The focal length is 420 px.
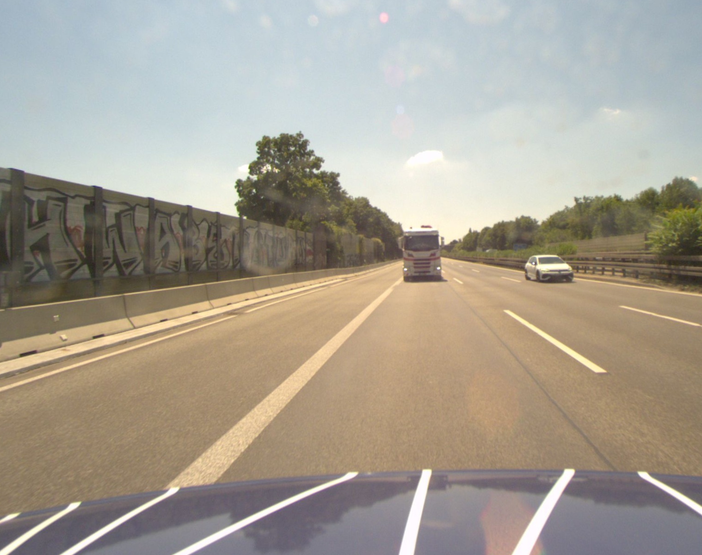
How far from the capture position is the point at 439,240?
95.7 feet

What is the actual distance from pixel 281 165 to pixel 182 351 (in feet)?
97.5

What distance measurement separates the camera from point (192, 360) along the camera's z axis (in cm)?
796

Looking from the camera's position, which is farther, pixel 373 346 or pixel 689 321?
pixel 689 321

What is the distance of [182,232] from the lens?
1491cm

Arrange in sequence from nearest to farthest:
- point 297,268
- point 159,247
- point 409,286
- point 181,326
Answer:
point 181,326 → point 159,247 → point 409,286 → point 297,268

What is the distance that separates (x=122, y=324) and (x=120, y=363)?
2475 mm

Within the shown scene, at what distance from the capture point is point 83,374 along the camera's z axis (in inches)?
295

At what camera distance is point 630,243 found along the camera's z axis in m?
55.3

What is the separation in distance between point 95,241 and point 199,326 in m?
3.08

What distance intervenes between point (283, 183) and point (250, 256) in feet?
62.5

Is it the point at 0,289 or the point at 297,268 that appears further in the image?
the point at 297,268

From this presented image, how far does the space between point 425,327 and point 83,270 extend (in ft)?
26.3

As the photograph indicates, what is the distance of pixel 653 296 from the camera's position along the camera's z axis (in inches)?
543

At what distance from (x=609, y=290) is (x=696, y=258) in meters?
3.66

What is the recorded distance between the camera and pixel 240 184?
3882 cm

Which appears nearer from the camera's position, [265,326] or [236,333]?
[236,333]

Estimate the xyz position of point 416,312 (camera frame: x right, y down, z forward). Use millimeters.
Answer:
(2000, 1015, 12249)

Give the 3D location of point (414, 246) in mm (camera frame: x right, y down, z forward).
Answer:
(4304, -2018, 27322)

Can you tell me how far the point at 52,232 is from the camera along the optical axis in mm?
10293

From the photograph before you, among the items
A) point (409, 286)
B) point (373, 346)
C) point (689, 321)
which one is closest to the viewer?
point (373, 346)

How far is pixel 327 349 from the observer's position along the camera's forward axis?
26.4 ft

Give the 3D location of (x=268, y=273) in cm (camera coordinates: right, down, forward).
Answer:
(-391, -24, 2239)
